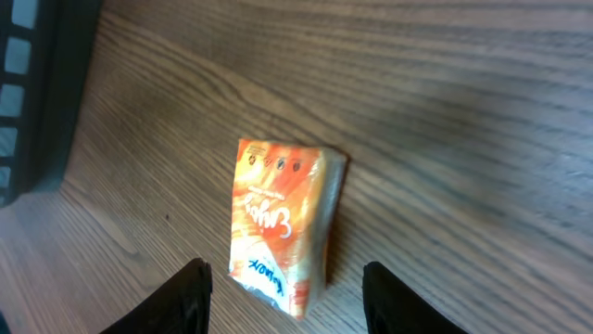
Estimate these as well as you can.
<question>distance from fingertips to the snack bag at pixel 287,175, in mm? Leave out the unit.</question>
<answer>48</answer>
